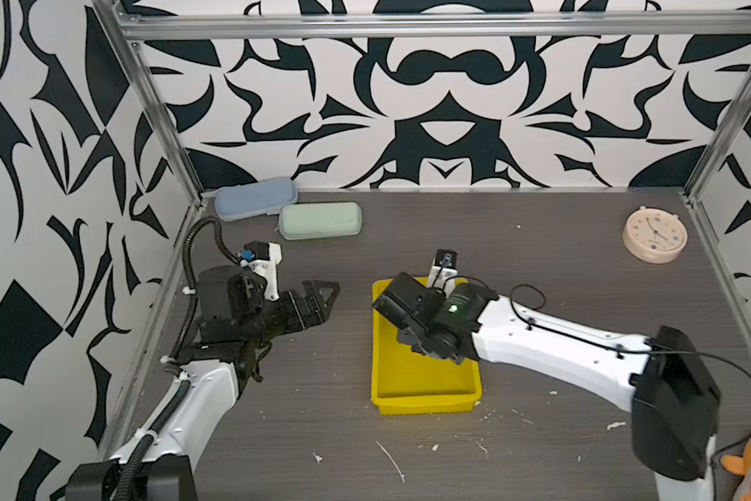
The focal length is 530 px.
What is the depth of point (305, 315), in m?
0.781
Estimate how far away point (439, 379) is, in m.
0.936
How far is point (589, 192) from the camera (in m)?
1.253
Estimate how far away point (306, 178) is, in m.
1.254
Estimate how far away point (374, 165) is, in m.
1.235
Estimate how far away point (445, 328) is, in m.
0.605
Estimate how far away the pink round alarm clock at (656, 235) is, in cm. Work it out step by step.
Endpoints: (624, 235), (689, 235)
Real span ≈ 14.0 cm
Span in pixels = 689 - 624 = 65 px
Depth = focal length · real span / span in pixels = 530 · 14.0 / 65 = 114.2 cm
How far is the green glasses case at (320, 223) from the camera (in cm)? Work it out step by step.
Endpoints: (278, 223), (361, 223)
Real span ≈ 18.2 cm
Span in pixels = 361 - 278 = 83 px
Depth = focal length · real span / span in pixels = 530 · 18.2 / 83 = 116.2 cm
